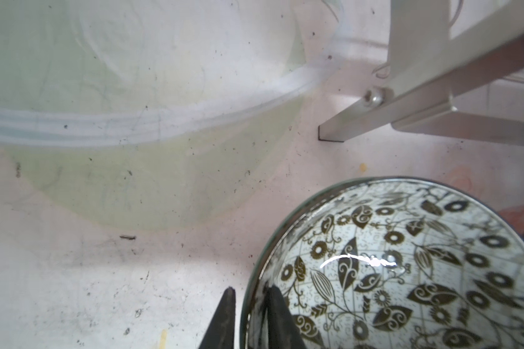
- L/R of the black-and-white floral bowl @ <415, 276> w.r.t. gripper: right
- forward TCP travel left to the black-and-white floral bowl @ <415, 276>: 1.7 cm
